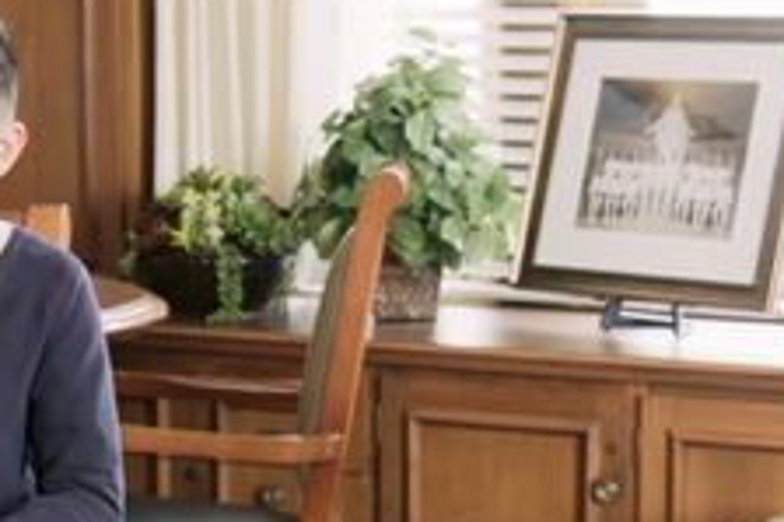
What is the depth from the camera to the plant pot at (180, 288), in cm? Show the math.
Opposite edges: (134, 278), (217, 278)
Actual size across the line of sight ≈ 14.8 cm
Size in the image = 217 - 134 = 83 px
Focal length ≈ 2410 px
Depth = focal length · actual size / size in the image = 2410 · 14.8 / 83 = 429.7 cm
